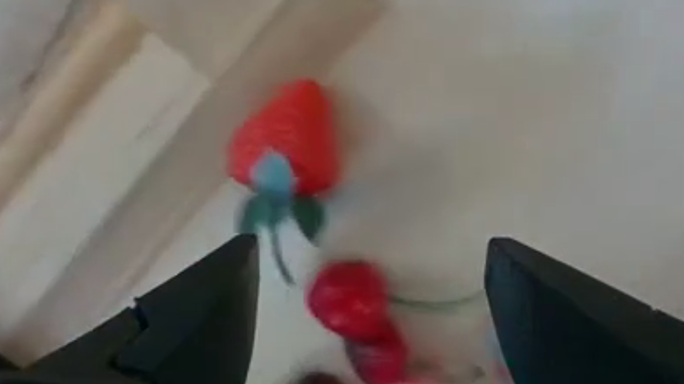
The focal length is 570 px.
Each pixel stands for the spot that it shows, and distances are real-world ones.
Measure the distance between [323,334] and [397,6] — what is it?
0.12 meters

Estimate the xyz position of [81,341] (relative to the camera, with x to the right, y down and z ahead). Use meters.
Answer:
(-0.030, 0.017, 0.066)

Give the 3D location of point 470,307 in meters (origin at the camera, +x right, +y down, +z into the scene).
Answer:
(0.044, 0.040, 0.200)

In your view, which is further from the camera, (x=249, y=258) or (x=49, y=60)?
(x=49, y=60)

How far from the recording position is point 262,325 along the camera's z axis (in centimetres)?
21.2

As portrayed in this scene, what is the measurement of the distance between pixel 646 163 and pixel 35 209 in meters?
0.20

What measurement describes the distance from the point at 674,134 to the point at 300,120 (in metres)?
0.11

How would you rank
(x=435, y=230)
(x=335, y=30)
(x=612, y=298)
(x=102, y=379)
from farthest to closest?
(x=435, y=230)
(x=335, y=30)
(x=612, y=298)
(x=102, y=379)

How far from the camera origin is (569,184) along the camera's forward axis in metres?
0.18

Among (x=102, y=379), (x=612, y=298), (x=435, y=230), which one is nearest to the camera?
(x=102, y=379)

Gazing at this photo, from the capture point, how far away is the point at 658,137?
0.552ft

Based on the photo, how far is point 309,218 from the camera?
16.5 cm

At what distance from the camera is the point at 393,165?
180 millimetres

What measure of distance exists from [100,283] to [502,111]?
155mm

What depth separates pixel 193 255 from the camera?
0.660ft

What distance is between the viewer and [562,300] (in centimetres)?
8.0

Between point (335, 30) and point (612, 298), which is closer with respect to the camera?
point (612, 298)

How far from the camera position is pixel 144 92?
0.18m

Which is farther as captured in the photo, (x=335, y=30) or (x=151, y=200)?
(x=151, y=200)

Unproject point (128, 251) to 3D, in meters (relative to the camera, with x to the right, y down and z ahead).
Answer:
(-0.077, 0.021, 0.203)

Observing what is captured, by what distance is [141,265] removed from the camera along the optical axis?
0.20m

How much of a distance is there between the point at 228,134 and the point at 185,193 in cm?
2.8

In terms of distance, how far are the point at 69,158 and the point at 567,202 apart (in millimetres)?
164
